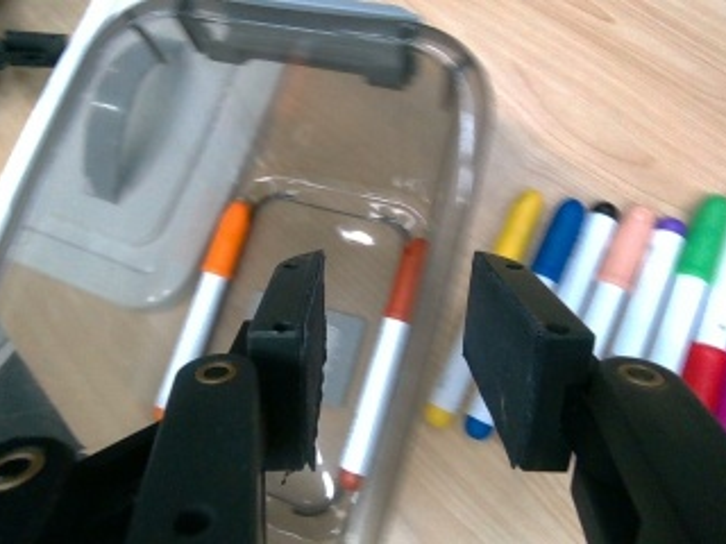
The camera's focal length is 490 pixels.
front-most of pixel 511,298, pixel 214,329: Pixel 511,298.
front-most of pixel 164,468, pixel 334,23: Pixel 164,468.
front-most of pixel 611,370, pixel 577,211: Pixel 611,370.
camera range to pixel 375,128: 0.23 meters.
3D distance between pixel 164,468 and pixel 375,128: 0.20 meters.
